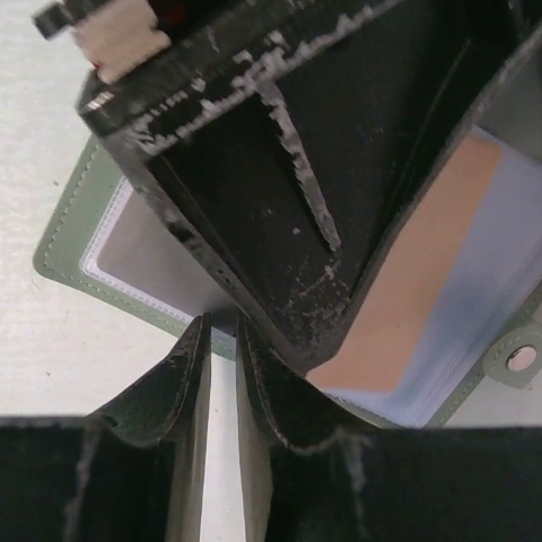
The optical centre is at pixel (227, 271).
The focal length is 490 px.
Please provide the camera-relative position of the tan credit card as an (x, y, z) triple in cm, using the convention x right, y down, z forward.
(6.1, -0.2, 15.1)
